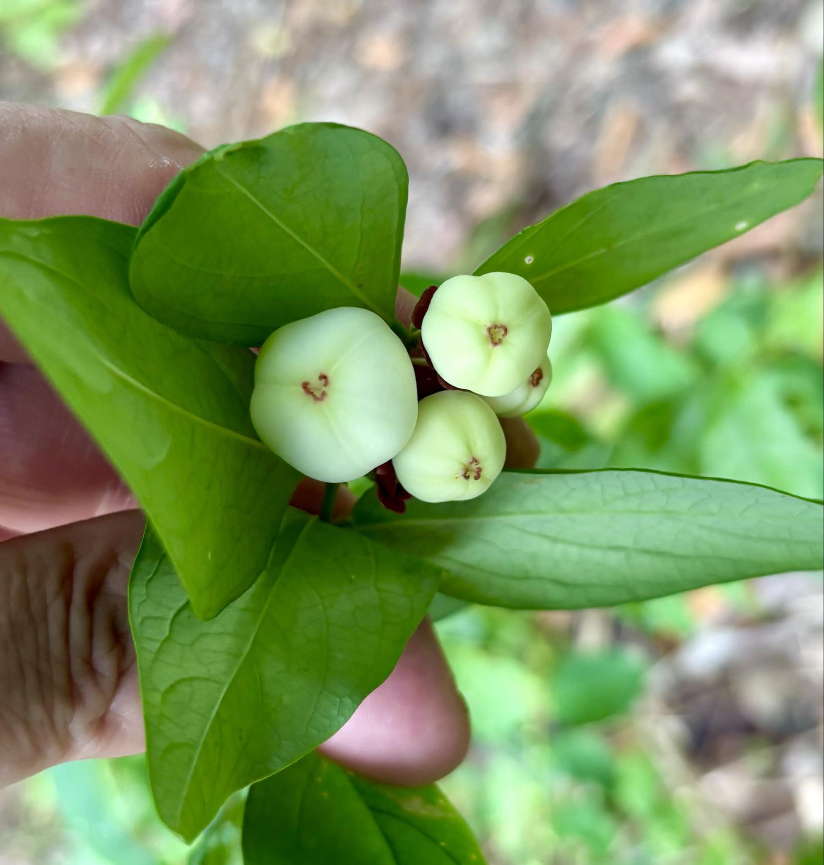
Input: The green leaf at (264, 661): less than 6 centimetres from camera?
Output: no
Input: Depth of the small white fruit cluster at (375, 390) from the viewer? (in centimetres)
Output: 11.9 centimetres
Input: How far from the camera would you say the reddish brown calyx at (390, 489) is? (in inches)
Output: 5.3 inches
